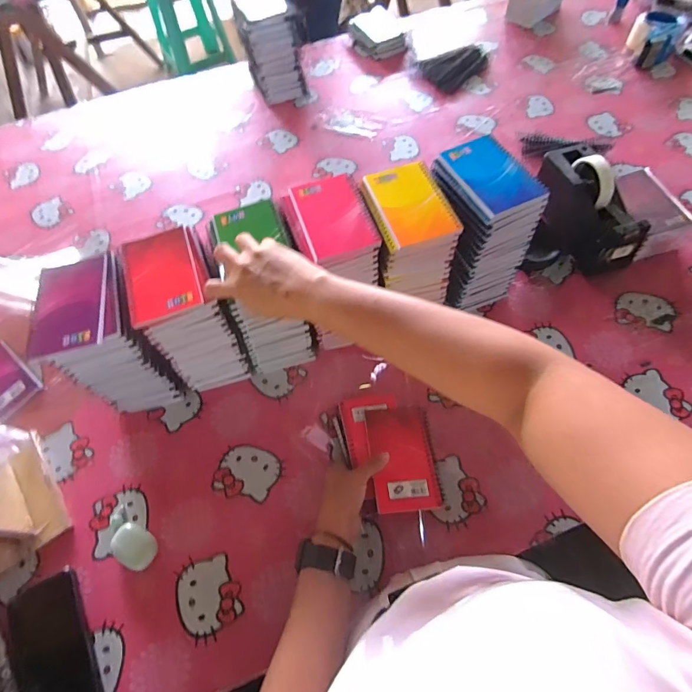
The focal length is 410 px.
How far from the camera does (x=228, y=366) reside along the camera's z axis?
59.1 cm

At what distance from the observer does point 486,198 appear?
1.696ft

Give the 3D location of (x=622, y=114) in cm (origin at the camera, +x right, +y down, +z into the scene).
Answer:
(57.3, -48.0, 85.0)

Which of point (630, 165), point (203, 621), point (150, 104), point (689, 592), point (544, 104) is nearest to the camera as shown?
point (689, 592)

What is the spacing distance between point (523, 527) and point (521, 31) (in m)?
1.15

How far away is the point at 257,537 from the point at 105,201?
2.351ft

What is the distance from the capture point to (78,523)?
20.87 inches

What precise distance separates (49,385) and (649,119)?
3.959 feet

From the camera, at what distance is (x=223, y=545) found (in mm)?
515

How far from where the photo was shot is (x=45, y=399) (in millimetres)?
624

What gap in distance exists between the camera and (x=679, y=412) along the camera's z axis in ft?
1.83

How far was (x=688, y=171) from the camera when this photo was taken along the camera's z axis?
766 mm

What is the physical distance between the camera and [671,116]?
82.5cm

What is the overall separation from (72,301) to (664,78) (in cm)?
124.0

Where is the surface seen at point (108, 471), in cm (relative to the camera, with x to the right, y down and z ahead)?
(-32.5, 17.2, 56.1)

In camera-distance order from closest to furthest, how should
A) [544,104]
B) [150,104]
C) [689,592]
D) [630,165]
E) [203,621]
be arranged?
[689,592]
[203,621]
[630,165]
[544,104]
[150,104]

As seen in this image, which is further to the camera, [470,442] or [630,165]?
[630,165]

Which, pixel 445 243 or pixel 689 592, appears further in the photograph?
pixel 445 243

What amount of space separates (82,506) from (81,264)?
12.37 inches

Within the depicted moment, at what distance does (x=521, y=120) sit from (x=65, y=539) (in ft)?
3.51

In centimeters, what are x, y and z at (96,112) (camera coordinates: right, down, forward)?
(-60.5, -56.6, 99.5)

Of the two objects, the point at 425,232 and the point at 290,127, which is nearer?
the point at 425,232

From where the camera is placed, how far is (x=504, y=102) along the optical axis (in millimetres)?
894
